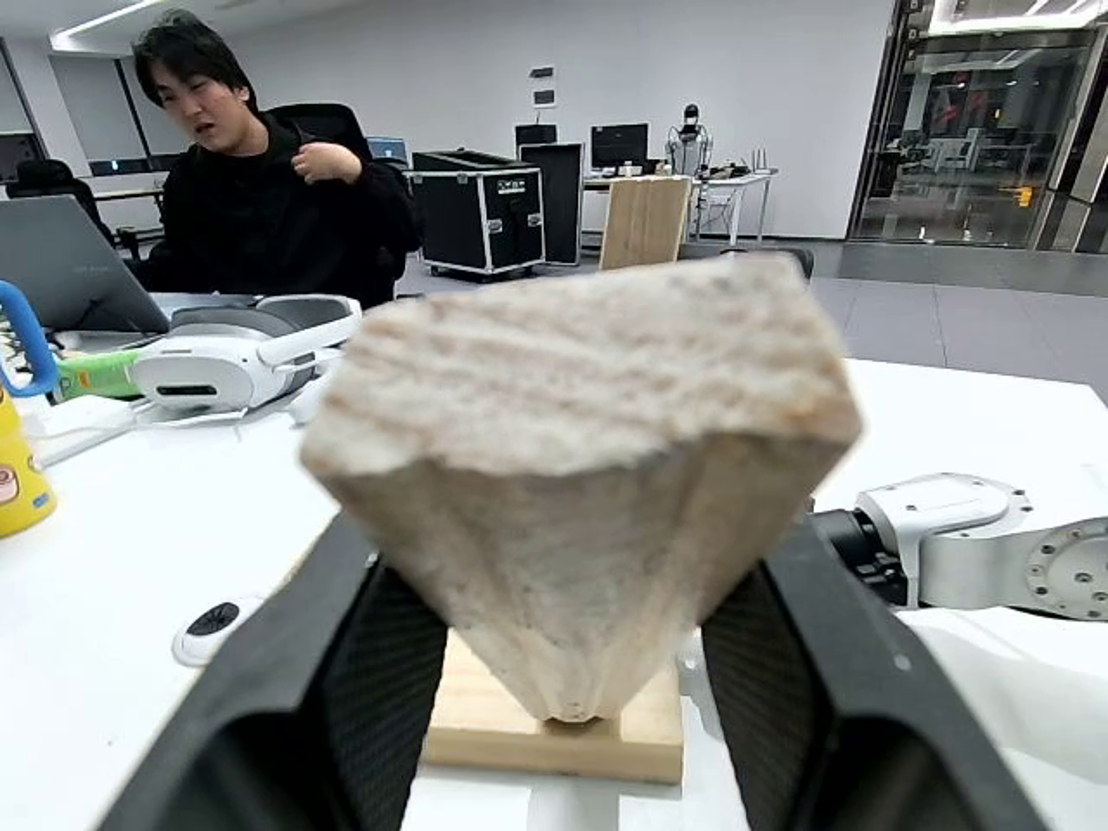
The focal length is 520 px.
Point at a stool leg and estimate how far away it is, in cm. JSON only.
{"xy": [580, 450], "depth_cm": 4.5}
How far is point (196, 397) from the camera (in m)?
0.582
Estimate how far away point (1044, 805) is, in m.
0.222
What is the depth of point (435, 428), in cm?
4.7
